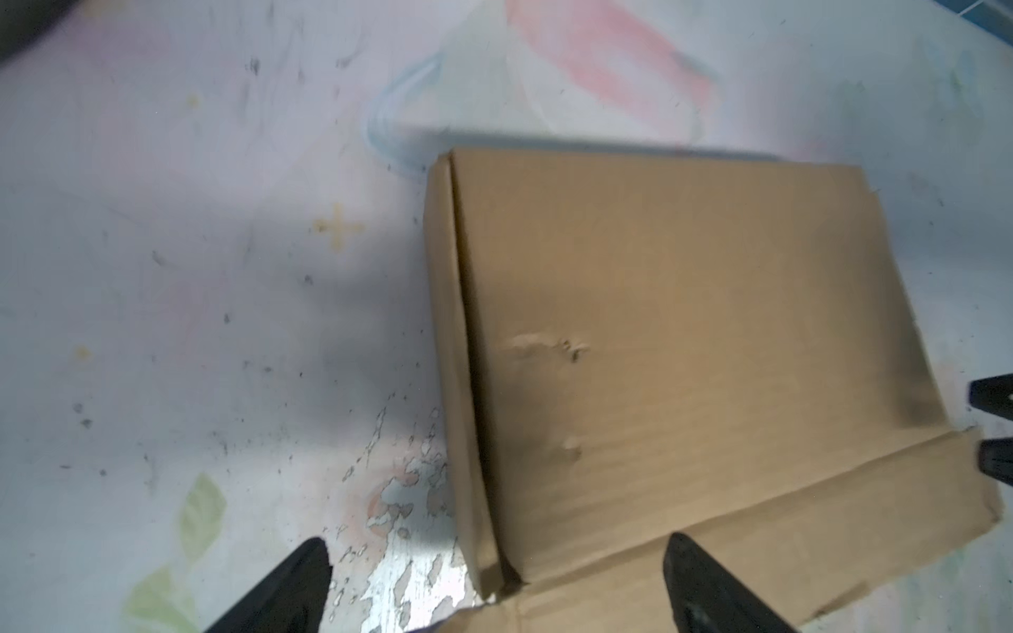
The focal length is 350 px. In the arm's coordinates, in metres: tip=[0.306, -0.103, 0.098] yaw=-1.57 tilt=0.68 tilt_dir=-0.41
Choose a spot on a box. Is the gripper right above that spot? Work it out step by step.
Box: at (685, 329)
Going straight down, the gripper lands at: (432, 480)
Offset right in the image ≈ 0.104 m
Offset up in the image ≈ 0.067 m
Image right, in the arm's axes = (cos(yaw), sin(yaw)) = (cos(-1.57), sin(-1.57)) = (0.001, -1.000)
Image up, in the arm's axes = (-sin(yaw), cos(yaw)) = (1.000, 0.001)
Move = offset right × image right + offset up × image up = 0.104 × (0.001, -1.000) + 0.067 × (1.000, 0.001) = (0.067, -0.104) m
Goal = tip + move = (0.306, -0.103) + (0.067, -0.104) = (0.373, -0.207) m
Length of the move = √(0.067² + (-0.104)²) = 0.124 m
Lined up (within 0.02 m)? 0.124 ≥ 0.02, so no
